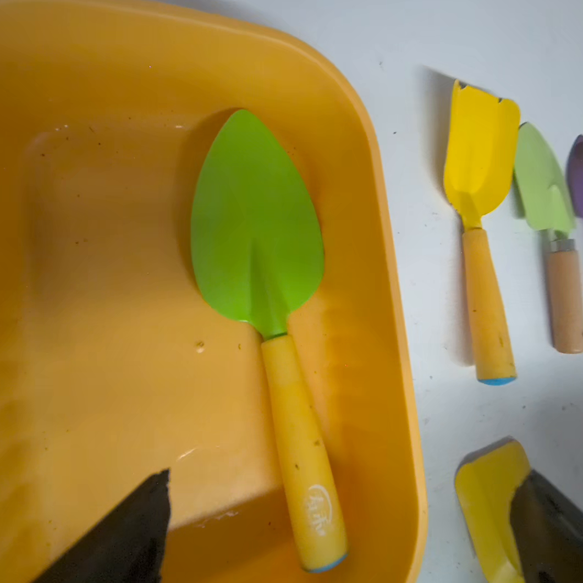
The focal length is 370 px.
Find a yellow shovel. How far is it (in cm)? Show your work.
Pixel: (482, 140)
Edges: (478, 380), (482, 90)
Size in the image = sqrt((482 - 478)**2 + (380 - 90)**2) = 290 px
Actual size ~ 19.7 cm
Depth = focal length * actual size / size in the image = 370 * 19.7 / 290 = 25.1 cm
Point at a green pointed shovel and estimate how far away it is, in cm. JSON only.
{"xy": [254, 223], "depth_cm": 19.2}
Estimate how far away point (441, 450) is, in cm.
25.2
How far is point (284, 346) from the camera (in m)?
0.191
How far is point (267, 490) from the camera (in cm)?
19.4
